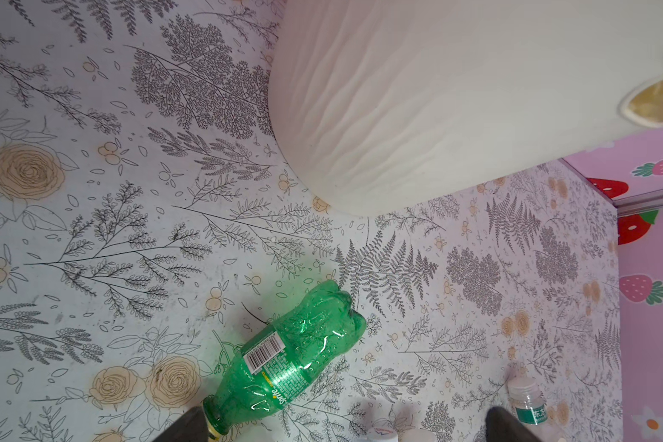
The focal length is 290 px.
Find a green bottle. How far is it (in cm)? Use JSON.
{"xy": [282, 358], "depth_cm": 22.7}
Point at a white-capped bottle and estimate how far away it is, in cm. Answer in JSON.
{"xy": [524, 388], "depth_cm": 41.4}
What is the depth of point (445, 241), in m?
0.41
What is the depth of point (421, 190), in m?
0.24
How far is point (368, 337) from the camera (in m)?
0.34
